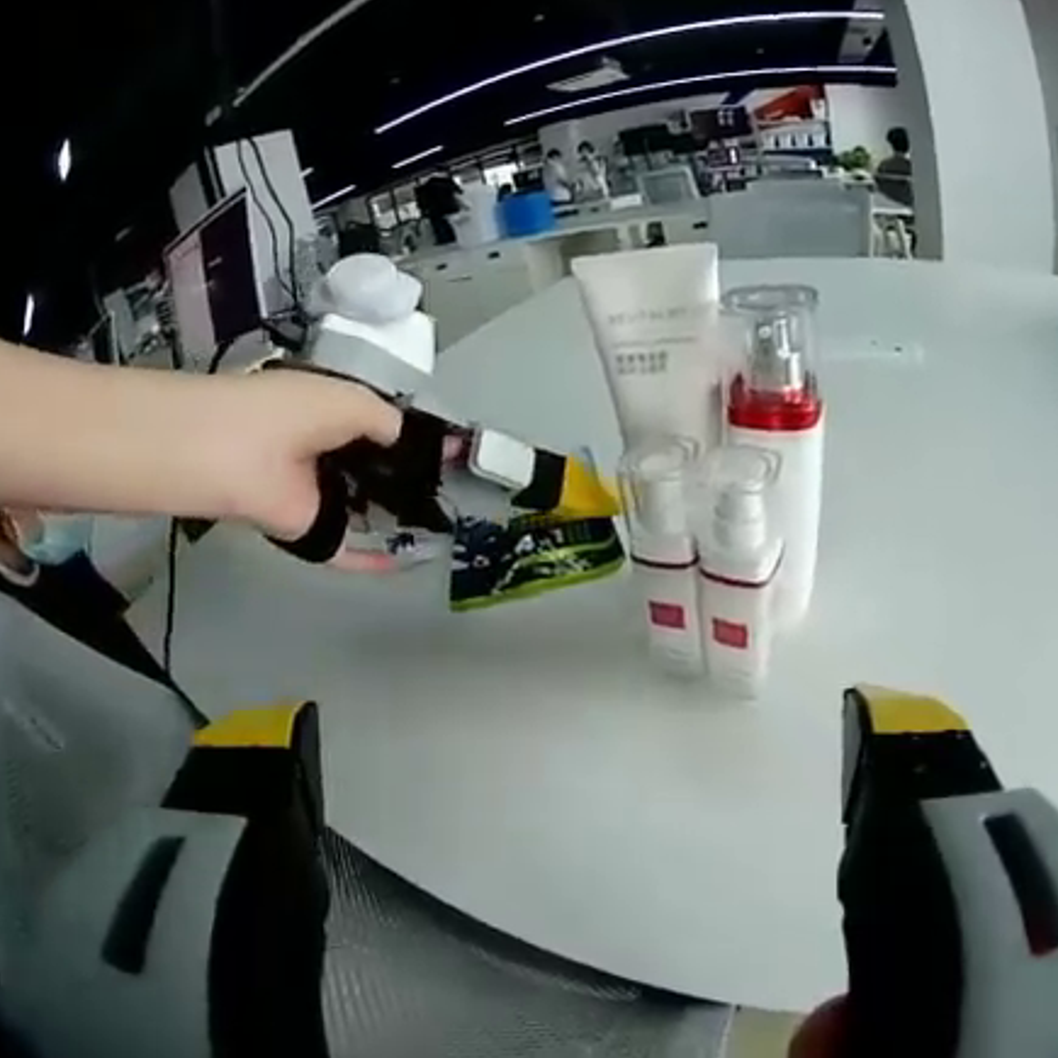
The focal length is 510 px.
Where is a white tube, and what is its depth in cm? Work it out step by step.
Position in the image: (650, 300)
Edges: (600, 352), (716, 344)
Size in the image = √((716 − 600)² + (352 − 344)²) = 116 px
Actual size ≈ 4.8 cm
Depth = focal length × actual size ÷ size in the image = 510 × 4.8 ÷ 116 = 21.1 cm
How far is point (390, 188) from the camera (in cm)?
473.7
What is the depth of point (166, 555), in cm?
45.8
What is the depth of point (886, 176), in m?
2.706
